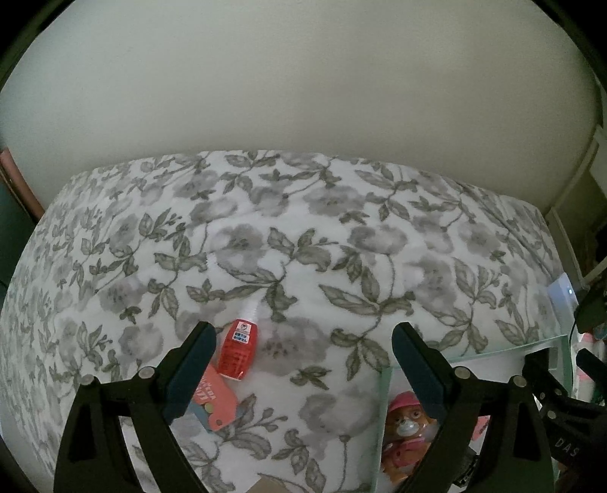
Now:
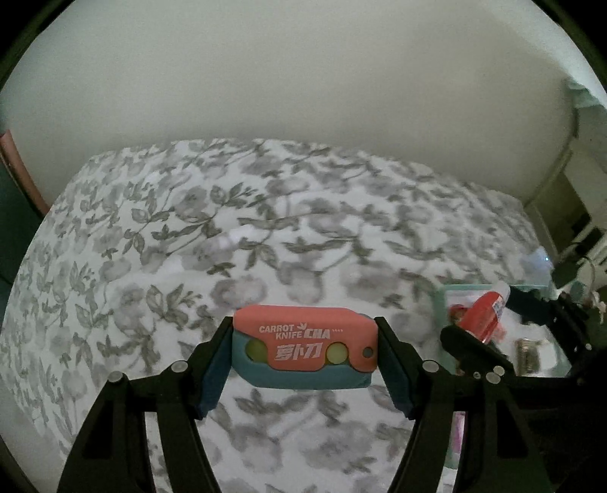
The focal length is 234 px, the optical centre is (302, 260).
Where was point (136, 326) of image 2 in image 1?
[71, 359]
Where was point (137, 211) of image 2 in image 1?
[85, 241]
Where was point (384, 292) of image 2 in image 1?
[300, 363]
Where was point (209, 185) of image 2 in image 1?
[142, 212]
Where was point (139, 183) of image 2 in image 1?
[93, 209]
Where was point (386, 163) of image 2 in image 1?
[351, 168]
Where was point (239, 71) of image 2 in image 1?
[178, 79]
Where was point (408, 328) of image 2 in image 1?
[329, 416]
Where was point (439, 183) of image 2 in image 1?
[426, 190]
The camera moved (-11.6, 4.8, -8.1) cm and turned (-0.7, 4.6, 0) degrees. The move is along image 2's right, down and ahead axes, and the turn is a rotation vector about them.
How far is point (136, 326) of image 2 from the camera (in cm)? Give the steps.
In image 1: (71, 359)
Lens distortion: too large to triangulate
Depth by eye ≈ 22.6 cm
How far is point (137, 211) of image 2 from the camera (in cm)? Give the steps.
In image 1: (85, 241)
Lens distortion: too large to triangulate
Depth by eye ≈ 32.1 cm
